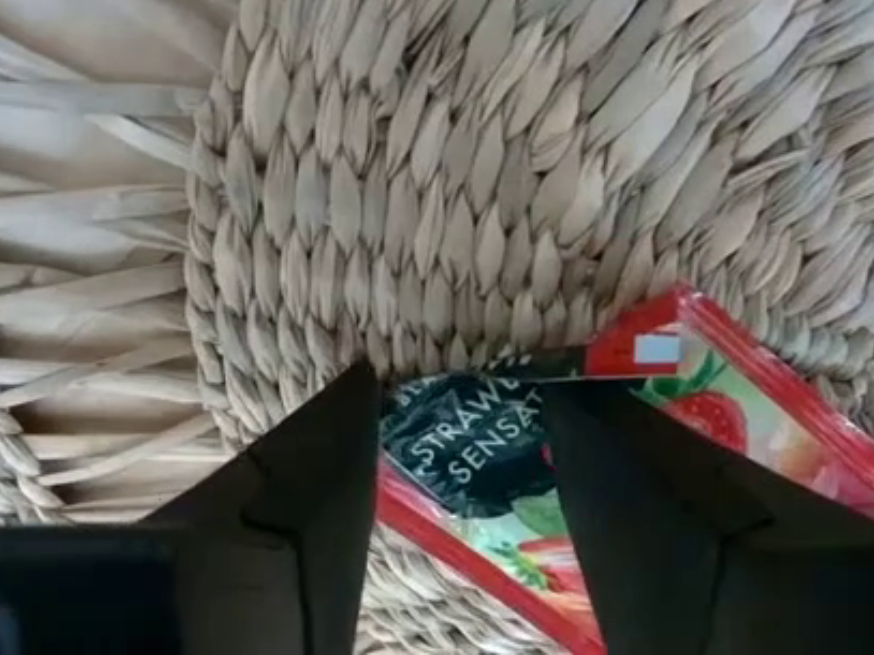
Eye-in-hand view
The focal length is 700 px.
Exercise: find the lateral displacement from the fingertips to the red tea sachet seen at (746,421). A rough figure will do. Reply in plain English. Roughly 3 centimeters to the right for the red tea sachet seen at (746,421).
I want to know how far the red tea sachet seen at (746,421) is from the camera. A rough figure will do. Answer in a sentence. Its depth is about 9 centimeters.
